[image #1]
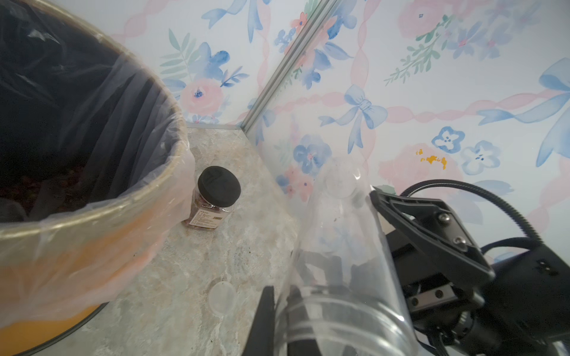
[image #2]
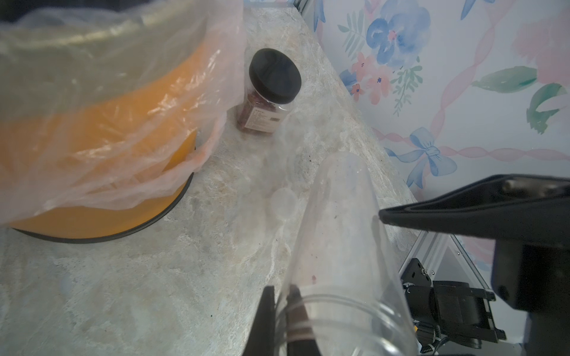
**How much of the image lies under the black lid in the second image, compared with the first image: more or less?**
more

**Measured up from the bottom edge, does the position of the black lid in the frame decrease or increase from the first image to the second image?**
increase

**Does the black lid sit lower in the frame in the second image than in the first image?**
no

